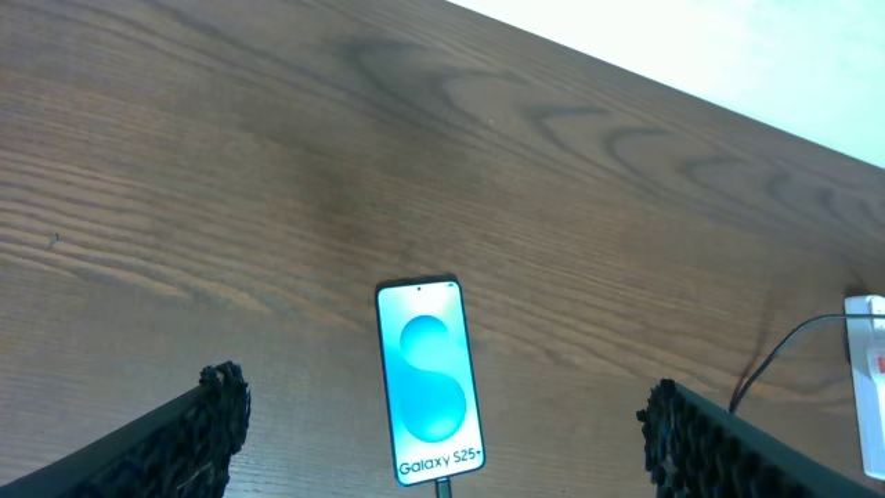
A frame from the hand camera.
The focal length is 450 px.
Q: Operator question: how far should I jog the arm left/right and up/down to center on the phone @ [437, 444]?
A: Left by 0.006 meters, then down by 0.226 meters
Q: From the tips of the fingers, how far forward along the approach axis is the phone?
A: 0.182 meters
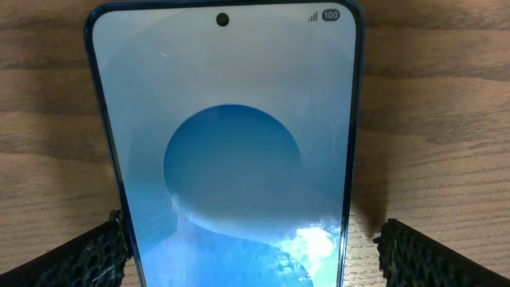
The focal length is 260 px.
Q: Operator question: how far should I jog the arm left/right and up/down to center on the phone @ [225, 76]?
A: Left by 0.008 meters, then up by 0.057 meters
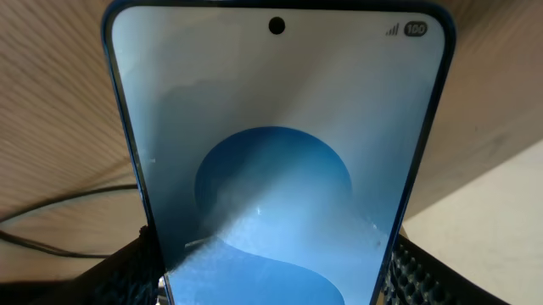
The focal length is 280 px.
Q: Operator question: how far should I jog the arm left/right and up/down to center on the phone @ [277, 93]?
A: Right by 0.002 meters, then up by 0.056 meters
